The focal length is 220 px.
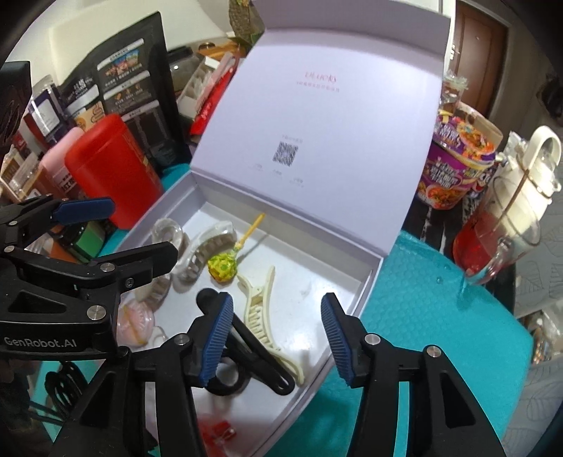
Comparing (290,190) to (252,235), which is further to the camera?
(252,235)

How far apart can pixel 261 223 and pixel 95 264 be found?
0.17m

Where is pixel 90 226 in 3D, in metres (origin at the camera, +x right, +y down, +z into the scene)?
(-0.285, -0.020, 0.240)

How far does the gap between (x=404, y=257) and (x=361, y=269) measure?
2.62 inches

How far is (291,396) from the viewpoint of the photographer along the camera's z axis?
151mm

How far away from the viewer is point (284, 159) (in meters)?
0.18

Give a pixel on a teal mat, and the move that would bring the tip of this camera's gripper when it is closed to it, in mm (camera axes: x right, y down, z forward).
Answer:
[440,334], offset (162, 58, 26)

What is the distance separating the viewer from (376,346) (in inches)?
2.73

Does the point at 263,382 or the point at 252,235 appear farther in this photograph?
the point at 252,235

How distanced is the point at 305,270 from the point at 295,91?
17.8 centimetres

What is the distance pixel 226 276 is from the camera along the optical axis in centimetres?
20.1

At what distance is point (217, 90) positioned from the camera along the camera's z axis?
0.23m

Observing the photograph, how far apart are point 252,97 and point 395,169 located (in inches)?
6.28

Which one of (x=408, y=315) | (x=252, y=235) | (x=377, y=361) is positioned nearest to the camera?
(x=377, y=361)

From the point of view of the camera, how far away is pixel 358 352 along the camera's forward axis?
0.07m

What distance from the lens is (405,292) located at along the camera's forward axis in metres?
0.19

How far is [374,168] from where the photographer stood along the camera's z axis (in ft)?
0.49

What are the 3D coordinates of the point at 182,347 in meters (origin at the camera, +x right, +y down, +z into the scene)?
(-0.035, 0.040, 0.068)

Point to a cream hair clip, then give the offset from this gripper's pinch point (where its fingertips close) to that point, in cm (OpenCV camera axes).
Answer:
[260, 316], offset (-1.5, 3.1, 5.2)
